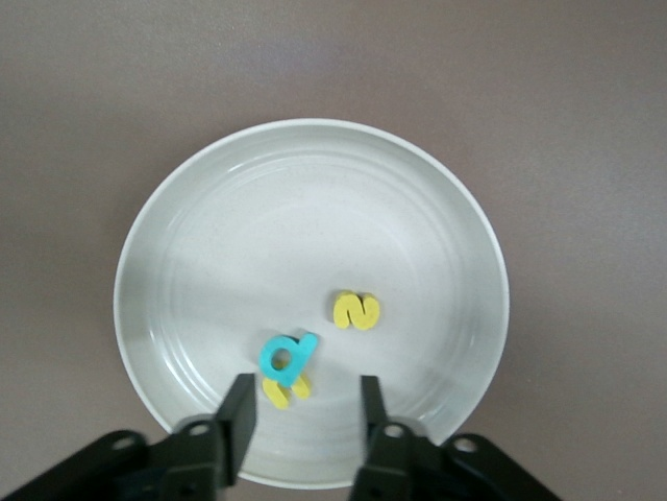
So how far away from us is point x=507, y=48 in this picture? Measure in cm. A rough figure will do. 20 cm
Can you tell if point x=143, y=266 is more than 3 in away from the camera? yes
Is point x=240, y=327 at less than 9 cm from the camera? no
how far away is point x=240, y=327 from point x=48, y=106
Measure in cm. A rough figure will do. 15 cm
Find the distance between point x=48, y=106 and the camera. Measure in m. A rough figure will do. 0.20 m
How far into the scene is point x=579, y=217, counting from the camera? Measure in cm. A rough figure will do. 22 cm
